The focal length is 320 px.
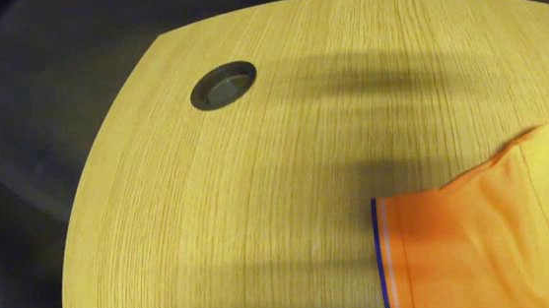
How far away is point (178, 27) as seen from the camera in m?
0.397

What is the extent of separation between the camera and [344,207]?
0.171m

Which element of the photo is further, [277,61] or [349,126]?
[277,61]

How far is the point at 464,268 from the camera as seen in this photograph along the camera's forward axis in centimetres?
12.5

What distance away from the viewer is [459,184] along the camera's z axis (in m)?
0.150

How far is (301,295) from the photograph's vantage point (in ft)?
0.503

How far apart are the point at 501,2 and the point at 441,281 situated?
325mm

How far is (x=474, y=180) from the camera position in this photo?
0.484 ft

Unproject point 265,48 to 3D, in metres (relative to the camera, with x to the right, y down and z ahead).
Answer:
(-0.016, -0.113, 0.287)

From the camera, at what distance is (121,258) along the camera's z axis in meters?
0.224

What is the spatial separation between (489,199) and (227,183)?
0.539 ft

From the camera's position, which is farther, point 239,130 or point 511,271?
point 239,130

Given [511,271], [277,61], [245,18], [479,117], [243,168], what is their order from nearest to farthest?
[511,271], [479,117], [243,168], [277,61], [245,18]

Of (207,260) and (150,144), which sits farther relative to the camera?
(150,144)

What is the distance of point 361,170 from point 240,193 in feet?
0.260

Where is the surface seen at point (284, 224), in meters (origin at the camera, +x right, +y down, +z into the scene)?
(0.005, 0.046, 0.180)

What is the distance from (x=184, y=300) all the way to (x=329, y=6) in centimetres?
32.1

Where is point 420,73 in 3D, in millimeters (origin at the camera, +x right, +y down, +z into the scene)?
(99, -72, 208)

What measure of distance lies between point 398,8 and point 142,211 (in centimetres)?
30.1

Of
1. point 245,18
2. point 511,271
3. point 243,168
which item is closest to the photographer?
point 511,271

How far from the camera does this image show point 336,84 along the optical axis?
22.7cm

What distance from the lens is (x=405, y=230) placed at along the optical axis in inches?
5.86

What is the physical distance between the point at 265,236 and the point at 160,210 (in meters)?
0.097
